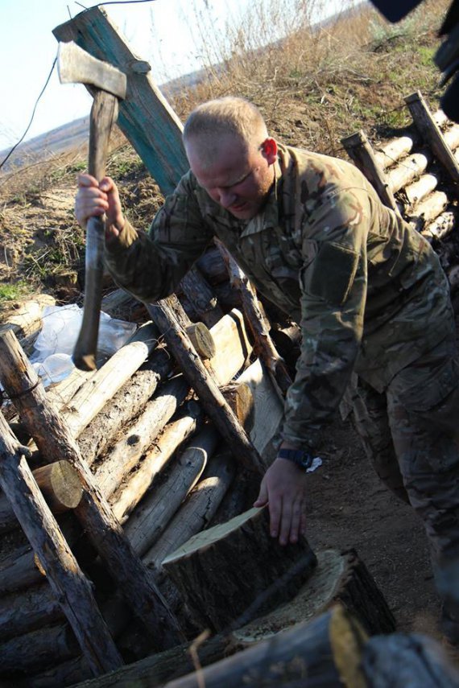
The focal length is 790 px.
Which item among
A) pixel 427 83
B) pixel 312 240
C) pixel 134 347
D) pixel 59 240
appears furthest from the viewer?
pixel 427 83

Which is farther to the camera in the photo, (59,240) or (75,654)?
(59,240)

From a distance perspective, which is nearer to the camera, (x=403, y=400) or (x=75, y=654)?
(x=403, y=400)

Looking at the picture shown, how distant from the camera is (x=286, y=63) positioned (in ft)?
39.4

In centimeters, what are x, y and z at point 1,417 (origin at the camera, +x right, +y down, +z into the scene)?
(-117, 38, 405)

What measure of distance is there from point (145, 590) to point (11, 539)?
2.64ft

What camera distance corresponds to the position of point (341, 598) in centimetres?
286

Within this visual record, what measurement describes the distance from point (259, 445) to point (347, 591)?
351cm

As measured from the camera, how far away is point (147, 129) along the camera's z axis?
582cm

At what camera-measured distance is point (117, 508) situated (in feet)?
15.3

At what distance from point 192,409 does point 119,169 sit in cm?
412

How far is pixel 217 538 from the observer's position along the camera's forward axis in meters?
2.93

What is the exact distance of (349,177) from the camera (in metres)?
3.17

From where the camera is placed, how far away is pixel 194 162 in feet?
10.1

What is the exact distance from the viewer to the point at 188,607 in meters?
3.04

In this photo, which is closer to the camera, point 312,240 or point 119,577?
point 312,240

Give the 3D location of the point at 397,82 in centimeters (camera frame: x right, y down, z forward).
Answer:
(251, -392, 1180)

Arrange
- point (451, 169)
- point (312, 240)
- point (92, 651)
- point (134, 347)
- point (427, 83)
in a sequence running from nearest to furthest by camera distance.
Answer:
point (312, 240) < point (92, 651) < point (134, 347) < point (451, 169) < point (427, 83)

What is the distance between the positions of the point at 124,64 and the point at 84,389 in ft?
7.71

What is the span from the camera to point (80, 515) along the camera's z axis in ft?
14.1

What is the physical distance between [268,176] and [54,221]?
205 inches

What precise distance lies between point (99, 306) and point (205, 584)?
1122 millimetres

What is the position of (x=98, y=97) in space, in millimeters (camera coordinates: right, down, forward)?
(-603, -1136, 3631)
